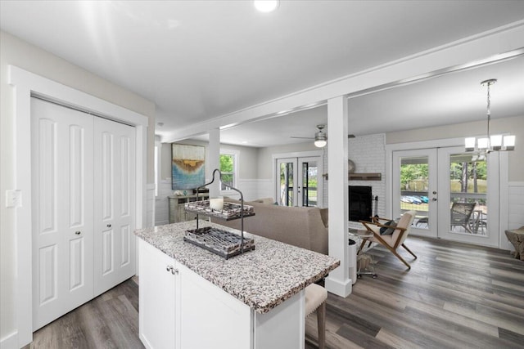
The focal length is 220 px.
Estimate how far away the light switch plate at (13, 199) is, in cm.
171.0
